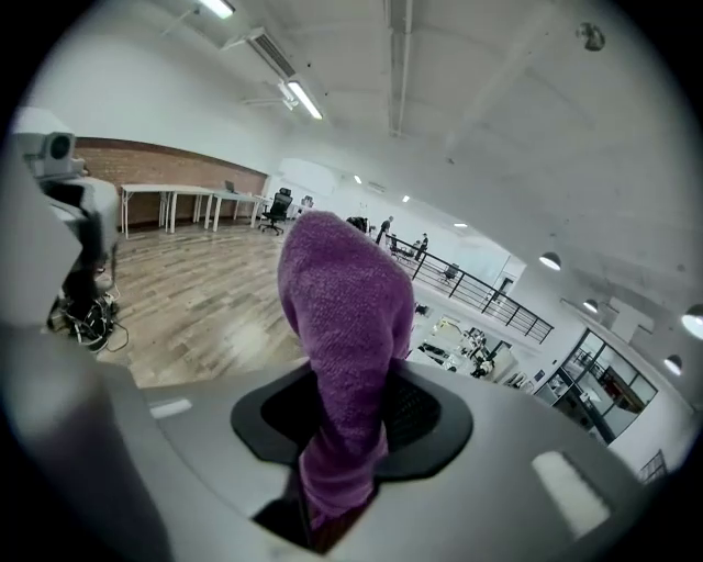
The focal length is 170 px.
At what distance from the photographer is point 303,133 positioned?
3.54m

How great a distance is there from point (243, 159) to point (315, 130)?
78.62 inches

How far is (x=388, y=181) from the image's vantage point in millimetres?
3762

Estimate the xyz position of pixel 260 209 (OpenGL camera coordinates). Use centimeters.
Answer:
(-273.7, 196.8, -422.3)

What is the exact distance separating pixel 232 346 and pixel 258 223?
4.22 meters

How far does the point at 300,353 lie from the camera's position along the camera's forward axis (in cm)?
128.5

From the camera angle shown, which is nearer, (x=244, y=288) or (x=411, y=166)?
(x=244, y=288)

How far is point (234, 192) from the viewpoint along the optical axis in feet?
9.92

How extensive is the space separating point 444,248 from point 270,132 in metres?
7.99

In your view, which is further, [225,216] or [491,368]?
[491,368]

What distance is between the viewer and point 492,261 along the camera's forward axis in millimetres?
5127

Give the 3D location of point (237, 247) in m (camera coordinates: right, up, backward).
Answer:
(-2.057, 0.514, -2.520)

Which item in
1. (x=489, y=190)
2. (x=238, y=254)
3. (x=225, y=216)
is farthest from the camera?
(x=225, y=216)

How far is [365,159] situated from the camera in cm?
359.8

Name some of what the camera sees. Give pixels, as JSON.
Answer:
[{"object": "fuzzy purple cloth", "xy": [346, 308]}]

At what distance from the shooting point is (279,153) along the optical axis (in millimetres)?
3798

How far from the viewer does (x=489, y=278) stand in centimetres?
499.1

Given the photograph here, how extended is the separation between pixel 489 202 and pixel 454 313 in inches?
119.21
